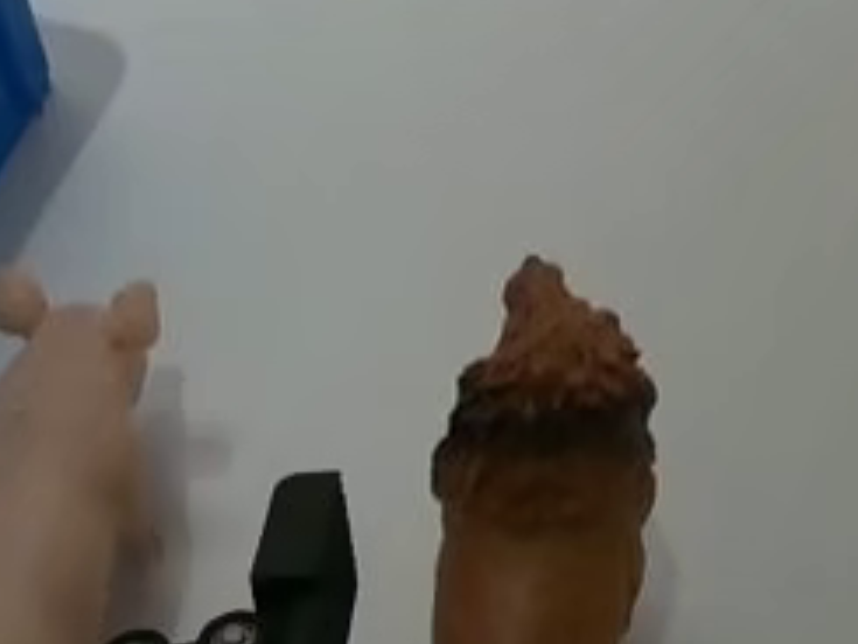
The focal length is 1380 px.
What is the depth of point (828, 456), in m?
0.269
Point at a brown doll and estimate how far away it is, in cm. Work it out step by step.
Location: (544, 467)
Edge pixels: (441, 537), (644, 552)
Apparent span = √((644 − 441)² + (552 − 537)²) = 204 px
Physical span ≈ 2.9 cm
Distance from the camera = focal length × physical span / apparent span = 1380 × 2.9 / 204 = 19.6 cm
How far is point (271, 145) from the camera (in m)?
0.319
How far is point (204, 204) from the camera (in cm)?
30.7
